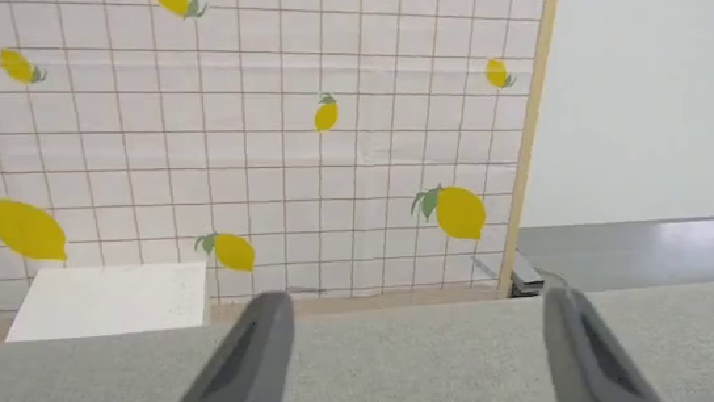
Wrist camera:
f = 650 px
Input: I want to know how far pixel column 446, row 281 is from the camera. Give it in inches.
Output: 39 inches.
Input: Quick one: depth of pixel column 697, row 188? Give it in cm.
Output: 124 centimeters.
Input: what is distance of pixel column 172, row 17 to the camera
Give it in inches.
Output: 31 inches.
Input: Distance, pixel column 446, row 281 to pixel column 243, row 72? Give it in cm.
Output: 44 centimeters.
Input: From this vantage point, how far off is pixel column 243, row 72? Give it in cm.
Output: 82 centimeters.
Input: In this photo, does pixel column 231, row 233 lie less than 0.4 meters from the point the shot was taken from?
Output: No.
